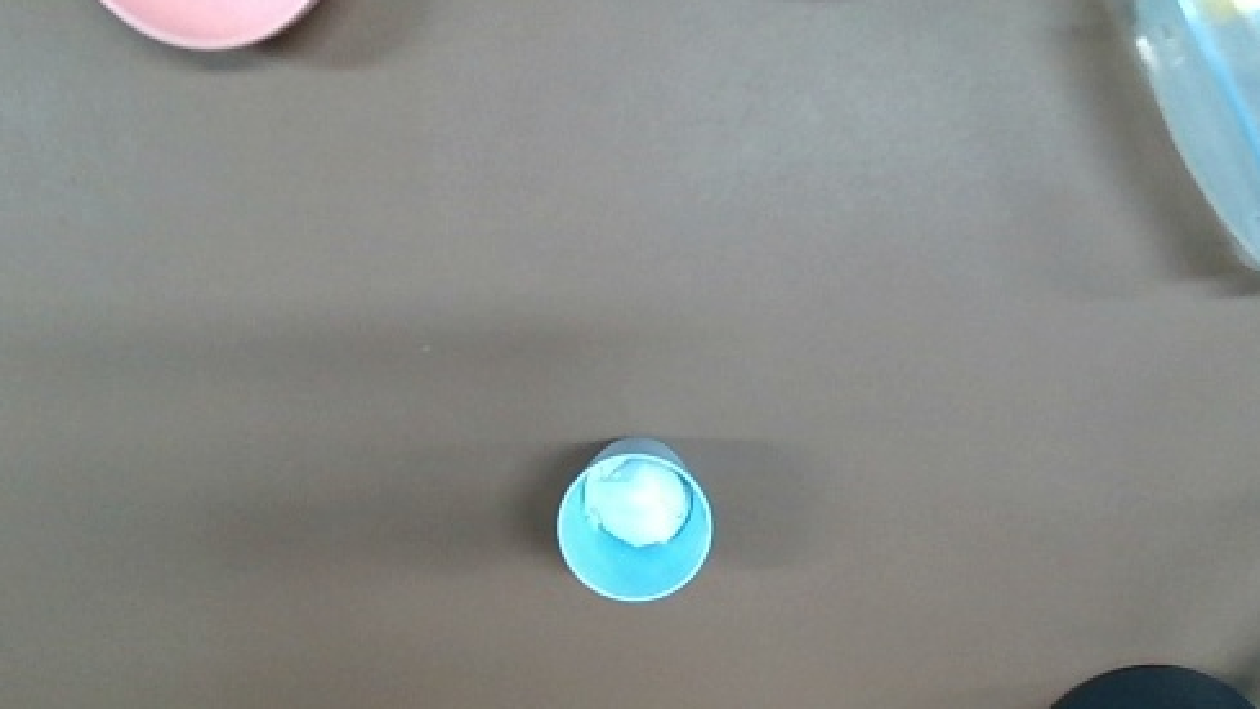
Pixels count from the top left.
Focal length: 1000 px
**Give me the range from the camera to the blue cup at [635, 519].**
56.1 centimetres.

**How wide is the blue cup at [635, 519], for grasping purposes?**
roughly 8.5 centimetres

